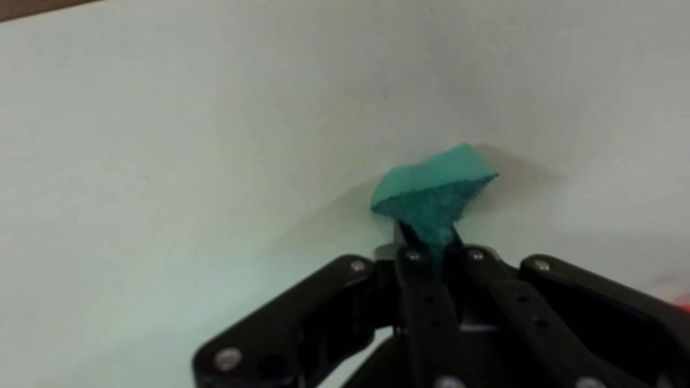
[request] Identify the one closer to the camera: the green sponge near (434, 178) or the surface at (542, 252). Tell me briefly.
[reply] The green sponge near (434, 178), it seems.
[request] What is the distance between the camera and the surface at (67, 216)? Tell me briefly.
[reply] About 16.0 cm.
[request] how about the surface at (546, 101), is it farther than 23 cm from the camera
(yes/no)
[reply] no
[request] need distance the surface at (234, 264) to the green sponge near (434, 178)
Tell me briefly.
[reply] Around 9.3 cm.
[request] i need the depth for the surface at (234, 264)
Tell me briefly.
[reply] Around 17.3 cm.
